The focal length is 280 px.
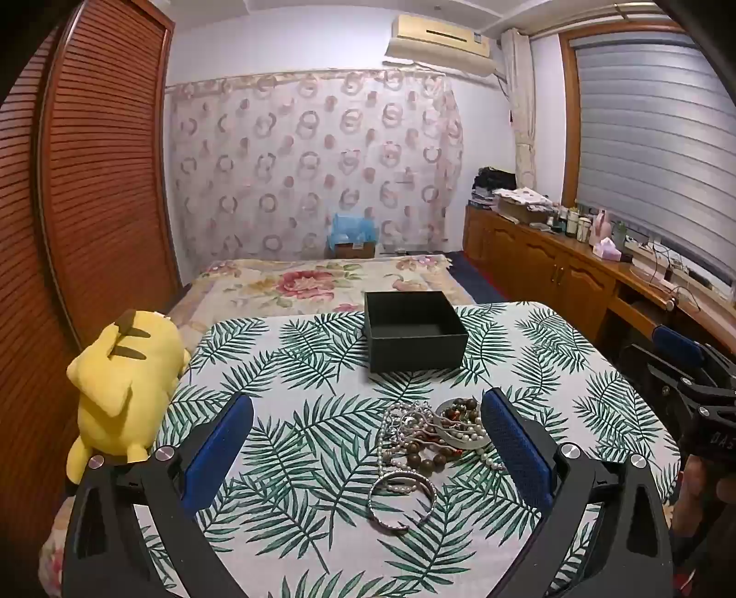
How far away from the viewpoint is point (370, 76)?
1.587 meters

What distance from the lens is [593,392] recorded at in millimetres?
309

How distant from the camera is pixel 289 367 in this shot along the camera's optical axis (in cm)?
37.2

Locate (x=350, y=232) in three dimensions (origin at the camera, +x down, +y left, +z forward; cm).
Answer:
(-61.4, 13.3, 210.8)

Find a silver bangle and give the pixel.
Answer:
[401,502]

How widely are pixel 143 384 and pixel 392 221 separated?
6.783 feet

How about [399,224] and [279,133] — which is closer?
[279,133]

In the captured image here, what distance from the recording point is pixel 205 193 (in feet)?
5.833

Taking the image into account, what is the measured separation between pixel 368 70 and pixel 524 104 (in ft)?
4.081

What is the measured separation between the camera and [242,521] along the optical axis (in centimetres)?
18.3

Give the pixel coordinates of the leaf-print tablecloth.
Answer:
[295,368]

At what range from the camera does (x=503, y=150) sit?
1.999 m

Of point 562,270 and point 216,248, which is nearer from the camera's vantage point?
point 562,270

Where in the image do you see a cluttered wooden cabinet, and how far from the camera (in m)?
(552, 258), 1.365 m

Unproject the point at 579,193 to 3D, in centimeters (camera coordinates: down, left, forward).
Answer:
(-85.9, -151.7, 147.2)

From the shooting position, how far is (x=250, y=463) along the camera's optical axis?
0.789ft

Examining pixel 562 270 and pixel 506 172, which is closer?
pixel 562 270

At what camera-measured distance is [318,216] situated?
208.4 cm

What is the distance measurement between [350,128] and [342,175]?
0.387 meters

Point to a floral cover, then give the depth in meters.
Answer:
[322, 281], 1.300 meters

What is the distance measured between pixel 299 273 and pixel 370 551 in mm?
1286

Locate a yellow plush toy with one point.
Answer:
[124,382]

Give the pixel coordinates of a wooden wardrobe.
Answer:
(92,161)
